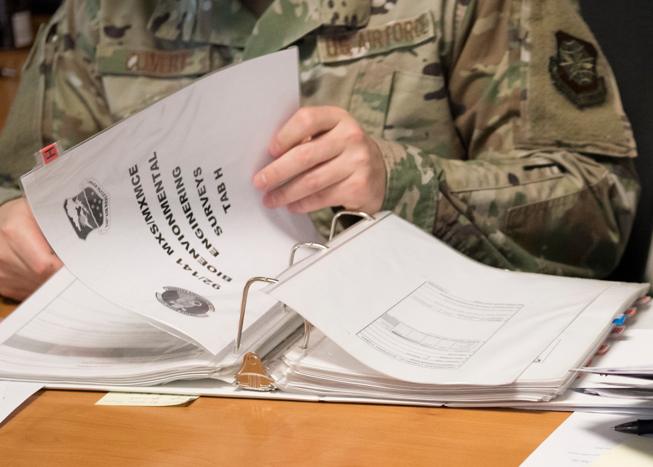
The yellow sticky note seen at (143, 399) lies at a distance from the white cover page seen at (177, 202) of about 14.2 centimetres.
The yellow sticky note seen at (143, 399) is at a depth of 58.7 centimetres.
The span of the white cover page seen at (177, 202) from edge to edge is 22.1 centimetres.
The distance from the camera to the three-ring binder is 57.5 centimetres.
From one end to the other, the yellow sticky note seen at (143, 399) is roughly 6.8 centimetres.
